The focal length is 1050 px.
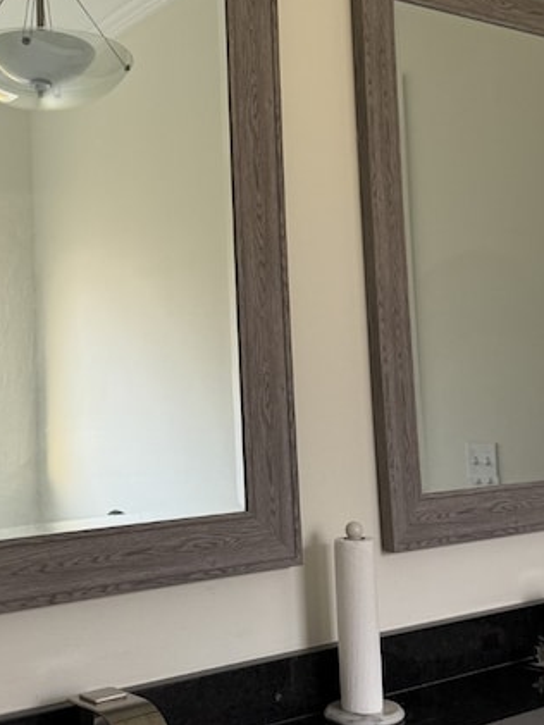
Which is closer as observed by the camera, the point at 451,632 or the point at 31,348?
the point at 31,348

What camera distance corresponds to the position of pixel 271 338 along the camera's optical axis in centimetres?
155

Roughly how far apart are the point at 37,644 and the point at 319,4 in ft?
3.53

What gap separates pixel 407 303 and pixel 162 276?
0.46 metres

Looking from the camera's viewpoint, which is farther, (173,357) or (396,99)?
(396,99)

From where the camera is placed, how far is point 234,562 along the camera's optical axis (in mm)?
1479

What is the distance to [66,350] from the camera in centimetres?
137

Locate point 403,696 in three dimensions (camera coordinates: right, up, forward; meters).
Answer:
(0.20, -0.51, 1.65)

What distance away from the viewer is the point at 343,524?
1.65m

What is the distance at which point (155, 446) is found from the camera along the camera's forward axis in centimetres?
144

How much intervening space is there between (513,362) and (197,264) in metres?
0.67

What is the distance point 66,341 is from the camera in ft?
4.49

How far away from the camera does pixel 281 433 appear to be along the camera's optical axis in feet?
5.08

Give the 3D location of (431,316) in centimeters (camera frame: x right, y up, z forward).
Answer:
(27, 8, 177)

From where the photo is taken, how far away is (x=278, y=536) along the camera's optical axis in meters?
1.53

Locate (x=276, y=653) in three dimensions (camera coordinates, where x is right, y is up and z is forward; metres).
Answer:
(0.01, -0.42, 1.56)

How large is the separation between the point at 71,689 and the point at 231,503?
0.33m

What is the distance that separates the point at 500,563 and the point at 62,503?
2.77 ft

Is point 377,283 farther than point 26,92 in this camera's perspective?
Yes

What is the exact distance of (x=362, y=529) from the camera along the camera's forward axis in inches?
61.8

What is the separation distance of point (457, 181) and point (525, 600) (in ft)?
2.43
